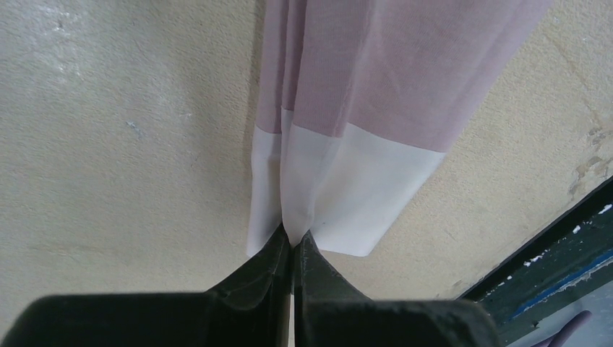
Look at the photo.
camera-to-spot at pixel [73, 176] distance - 11.1 cm
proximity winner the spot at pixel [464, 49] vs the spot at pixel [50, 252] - the spot at pixel [464, 49]
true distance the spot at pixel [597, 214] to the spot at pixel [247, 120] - 22.6 cm
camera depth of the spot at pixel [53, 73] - 8.7 cm
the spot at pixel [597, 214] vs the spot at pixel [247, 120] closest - the spot at pixel [247, 120]
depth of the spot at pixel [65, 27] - 8.1 cm
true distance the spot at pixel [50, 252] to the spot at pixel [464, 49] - 18.6 cm
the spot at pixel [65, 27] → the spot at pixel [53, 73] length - 1.5 cm
